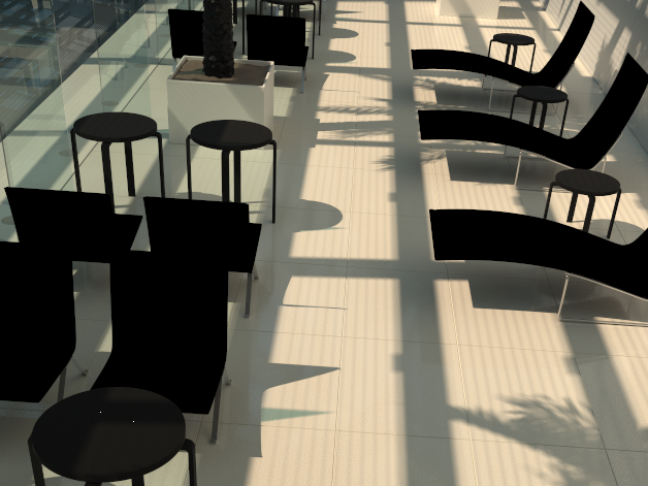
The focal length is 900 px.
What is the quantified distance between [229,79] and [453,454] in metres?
5.83

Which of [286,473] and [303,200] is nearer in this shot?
[286,473]

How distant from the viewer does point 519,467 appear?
5.11 metres

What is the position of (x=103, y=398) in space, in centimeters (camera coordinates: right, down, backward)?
(-105, 73, -423)

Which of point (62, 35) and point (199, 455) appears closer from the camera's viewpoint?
point (199, 455)

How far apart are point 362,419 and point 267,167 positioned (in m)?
4.37

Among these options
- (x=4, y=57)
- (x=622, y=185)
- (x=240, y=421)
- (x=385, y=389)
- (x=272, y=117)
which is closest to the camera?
(x=240, y=421)

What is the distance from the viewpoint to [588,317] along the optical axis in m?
6.84

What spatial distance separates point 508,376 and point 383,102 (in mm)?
6192

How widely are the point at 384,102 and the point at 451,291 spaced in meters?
4.97

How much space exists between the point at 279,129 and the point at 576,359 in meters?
5.20

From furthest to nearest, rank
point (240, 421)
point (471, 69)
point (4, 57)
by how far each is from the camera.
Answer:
point (471, 69) > point (4, 57) > point (240, 421)

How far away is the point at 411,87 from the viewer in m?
12.3

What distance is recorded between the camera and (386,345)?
6.31 metres

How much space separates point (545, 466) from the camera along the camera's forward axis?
513 centimetres

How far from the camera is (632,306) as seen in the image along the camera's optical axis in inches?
277

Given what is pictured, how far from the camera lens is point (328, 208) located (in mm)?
8495

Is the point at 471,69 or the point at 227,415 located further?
the point at 471,69

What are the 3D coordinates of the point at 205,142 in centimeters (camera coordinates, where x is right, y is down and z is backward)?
(-95, -78, -758)

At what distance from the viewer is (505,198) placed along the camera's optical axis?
895 cm

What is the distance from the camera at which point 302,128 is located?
1056cm

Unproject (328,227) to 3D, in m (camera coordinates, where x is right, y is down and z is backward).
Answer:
(0.04, -0.12, -8.12)

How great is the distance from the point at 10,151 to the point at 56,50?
881mm
